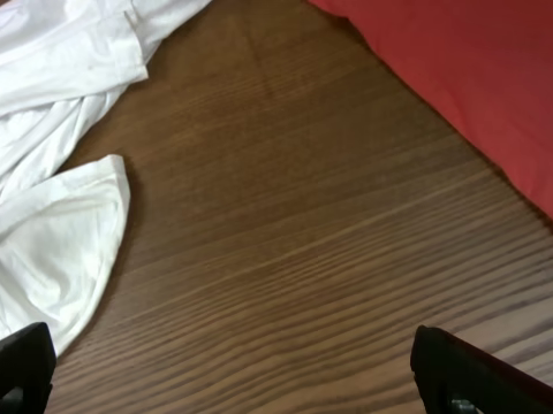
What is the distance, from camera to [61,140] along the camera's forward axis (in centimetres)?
32.1

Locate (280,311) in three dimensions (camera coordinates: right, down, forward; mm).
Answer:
(3, 84, 302)

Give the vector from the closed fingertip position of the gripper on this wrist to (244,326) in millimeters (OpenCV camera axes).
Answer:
(-17, 62, 206)

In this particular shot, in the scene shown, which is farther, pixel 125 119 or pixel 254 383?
pixel 125 119

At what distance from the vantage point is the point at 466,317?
301 millimetres

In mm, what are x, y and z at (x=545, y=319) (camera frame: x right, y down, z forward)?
(202, 85, 301)

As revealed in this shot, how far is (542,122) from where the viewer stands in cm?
32.0

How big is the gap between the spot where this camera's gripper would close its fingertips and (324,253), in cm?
21.9

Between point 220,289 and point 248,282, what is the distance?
2.3 cm

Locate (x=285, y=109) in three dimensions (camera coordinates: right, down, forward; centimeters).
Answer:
(0.7, -8.4, 32.5)

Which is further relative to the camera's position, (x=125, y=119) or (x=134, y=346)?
(x=125, y=119)

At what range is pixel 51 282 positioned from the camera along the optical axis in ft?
1.00

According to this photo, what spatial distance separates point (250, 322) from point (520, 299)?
20.8 centimetres

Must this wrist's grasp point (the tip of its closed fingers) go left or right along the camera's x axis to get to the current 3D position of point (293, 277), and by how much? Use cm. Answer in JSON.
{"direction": "right", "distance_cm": 2.2}

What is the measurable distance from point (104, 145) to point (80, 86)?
62 mm

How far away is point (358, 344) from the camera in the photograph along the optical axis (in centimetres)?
29.9

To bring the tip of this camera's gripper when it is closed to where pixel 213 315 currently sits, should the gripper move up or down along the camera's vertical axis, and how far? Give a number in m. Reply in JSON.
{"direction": "down", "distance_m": 0.054}

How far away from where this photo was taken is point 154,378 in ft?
0.97

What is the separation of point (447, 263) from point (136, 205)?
25.9 centimetres

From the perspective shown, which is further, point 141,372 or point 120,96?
point 120,96

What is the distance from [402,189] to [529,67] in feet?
0.48

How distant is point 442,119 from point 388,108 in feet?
0.15

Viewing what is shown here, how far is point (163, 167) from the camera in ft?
1.04

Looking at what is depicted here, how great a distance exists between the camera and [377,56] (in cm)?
33.1

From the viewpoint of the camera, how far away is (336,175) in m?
0.32
